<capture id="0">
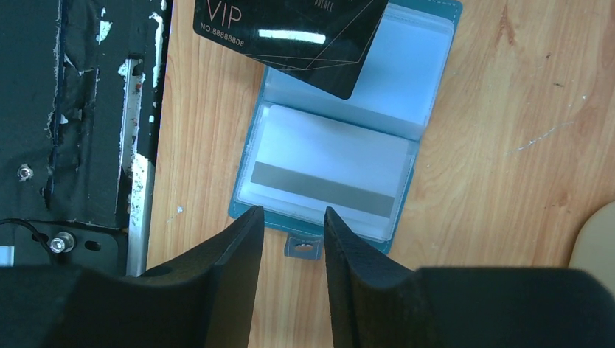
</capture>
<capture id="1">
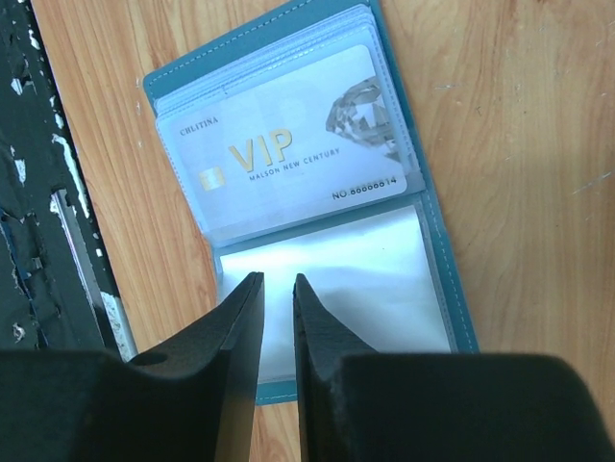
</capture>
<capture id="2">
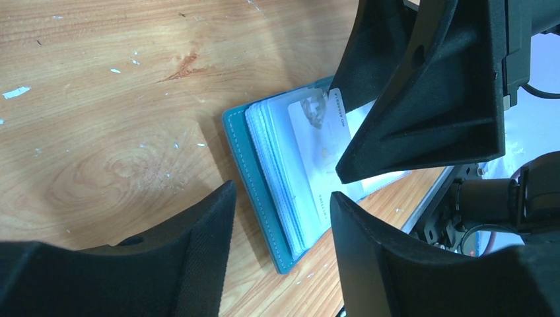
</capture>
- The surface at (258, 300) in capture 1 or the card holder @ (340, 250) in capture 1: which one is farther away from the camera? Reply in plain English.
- It would be the card holder @ (340, 250) in capture 1.
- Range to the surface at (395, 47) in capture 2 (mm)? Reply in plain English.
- The depth is 188mm.
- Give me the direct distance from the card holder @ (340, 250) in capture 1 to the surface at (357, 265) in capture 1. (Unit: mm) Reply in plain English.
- Somewhere around 9mm.
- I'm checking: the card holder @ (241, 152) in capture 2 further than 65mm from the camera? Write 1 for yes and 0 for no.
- 1
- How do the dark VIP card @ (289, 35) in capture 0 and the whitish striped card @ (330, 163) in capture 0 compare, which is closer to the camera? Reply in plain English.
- The closer one is the dark VIP card.
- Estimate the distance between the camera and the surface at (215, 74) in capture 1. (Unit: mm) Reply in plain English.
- Maybe 162mm.
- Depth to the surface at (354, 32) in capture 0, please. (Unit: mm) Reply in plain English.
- The camera is 124mm from the surface at (354, 32) in capture 0.
